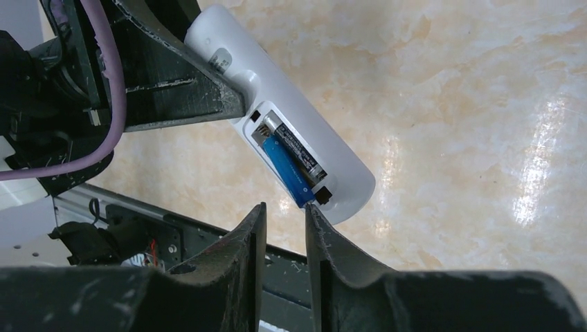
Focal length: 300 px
Roughly how much farther back than the blue battery located at <287, 170> is point <335, 39>? Use inches.
6.4 inches.

In this picture, how far from the camera is point <479, 175>? Use inches.
11.2 inches.

Which one is closer to the lens, point <390, 161> or the dark battery located at <299, 147>, in this image?
The dark battery located at <299, 147>.

Would the white remote control located at <339, 162> be more than 4 inches from the camera in this shot? True or false?
True.

